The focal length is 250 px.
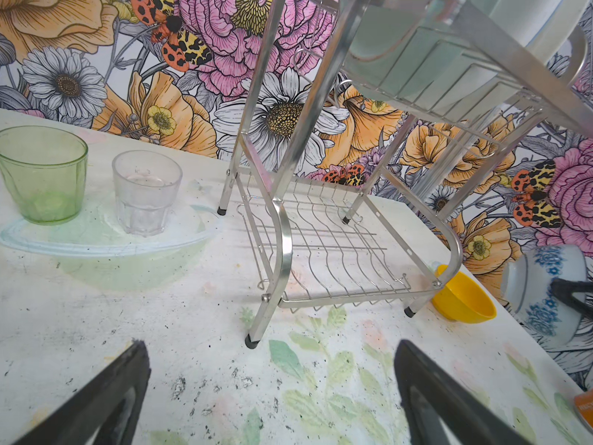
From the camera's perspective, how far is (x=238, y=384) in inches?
10.41

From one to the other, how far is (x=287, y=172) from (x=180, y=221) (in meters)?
0.236

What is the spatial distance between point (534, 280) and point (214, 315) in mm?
390

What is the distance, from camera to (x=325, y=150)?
0.708m

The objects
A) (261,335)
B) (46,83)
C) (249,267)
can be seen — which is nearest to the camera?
(261,335)

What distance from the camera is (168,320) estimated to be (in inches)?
10.86

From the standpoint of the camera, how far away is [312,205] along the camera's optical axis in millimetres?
620

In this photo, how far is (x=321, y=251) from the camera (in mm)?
499

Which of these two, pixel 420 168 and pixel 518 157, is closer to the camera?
pixel 518 157

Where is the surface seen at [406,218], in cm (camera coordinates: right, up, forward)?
(33.5, 1.2, 81.1)

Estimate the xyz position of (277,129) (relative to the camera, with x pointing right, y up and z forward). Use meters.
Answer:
(-0.051, 0.220, 0.625)

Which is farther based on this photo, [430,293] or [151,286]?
[430,293]

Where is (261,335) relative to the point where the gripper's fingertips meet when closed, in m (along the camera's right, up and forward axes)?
(-0.032, -0.072, 0.193)

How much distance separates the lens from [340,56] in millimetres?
192

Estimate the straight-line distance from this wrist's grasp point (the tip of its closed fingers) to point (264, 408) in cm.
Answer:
21.3

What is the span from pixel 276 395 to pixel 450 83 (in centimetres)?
32.8

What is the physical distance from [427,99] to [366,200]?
0.328 meters

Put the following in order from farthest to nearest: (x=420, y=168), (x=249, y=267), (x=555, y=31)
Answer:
(x=420, y=168) → (x=249, y=267) → (x=555, y=31)

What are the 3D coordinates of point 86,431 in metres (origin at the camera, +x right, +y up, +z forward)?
(-0.052, -0.049, 0.059)

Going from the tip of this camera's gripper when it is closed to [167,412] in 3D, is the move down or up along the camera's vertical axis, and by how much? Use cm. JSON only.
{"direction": "down", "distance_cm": 11.3}

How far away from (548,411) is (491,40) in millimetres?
563

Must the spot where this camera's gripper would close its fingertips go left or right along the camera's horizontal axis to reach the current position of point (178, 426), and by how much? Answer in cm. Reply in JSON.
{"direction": "left", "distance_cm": 9.6}

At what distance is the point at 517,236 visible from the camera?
27.88 inches

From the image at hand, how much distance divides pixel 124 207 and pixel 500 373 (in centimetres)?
64.2

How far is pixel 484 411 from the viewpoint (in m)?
0.070

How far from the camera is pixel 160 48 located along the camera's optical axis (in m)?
0.444

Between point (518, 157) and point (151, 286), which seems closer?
point (151, 286)
